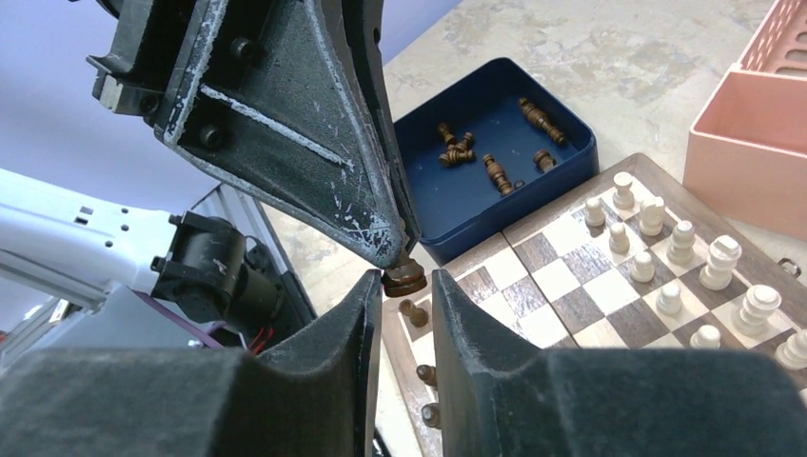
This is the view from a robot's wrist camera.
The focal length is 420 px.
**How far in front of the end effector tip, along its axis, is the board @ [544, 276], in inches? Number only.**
4.2

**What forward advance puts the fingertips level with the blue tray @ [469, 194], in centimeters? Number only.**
23.6

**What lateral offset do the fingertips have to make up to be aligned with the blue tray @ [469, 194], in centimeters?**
6.5 right

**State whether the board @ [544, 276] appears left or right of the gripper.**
right

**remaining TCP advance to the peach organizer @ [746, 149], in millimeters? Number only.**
130

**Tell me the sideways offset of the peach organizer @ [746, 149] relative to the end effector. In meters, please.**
0.222 right

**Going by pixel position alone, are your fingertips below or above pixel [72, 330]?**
above

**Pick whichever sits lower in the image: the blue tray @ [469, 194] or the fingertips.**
the fingertips

